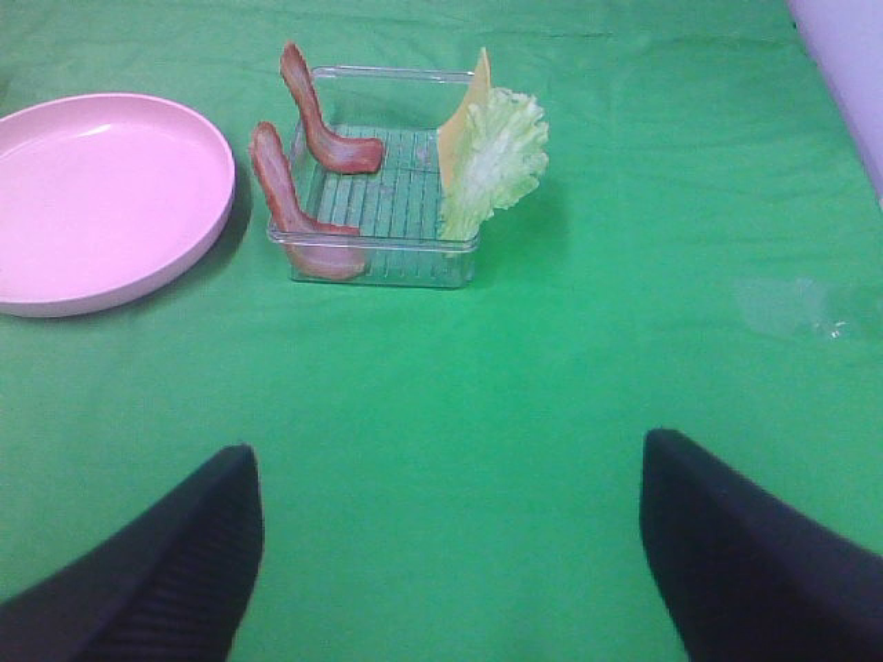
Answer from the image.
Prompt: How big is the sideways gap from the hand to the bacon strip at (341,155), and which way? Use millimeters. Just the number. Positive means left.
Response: +67

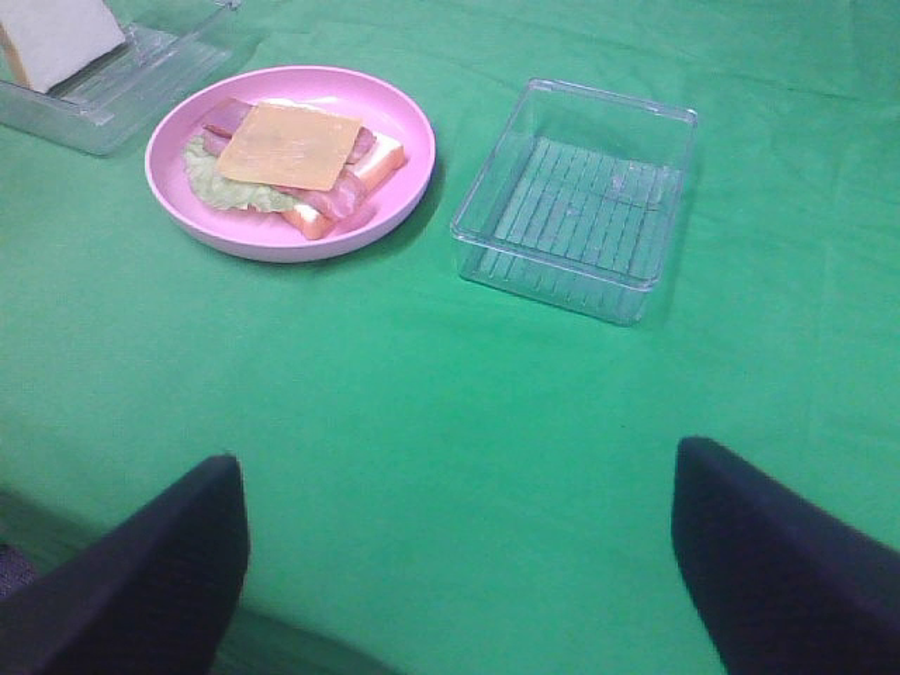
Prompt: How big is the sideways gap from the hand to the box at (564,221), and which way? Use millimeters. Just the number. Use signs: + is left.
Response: -93

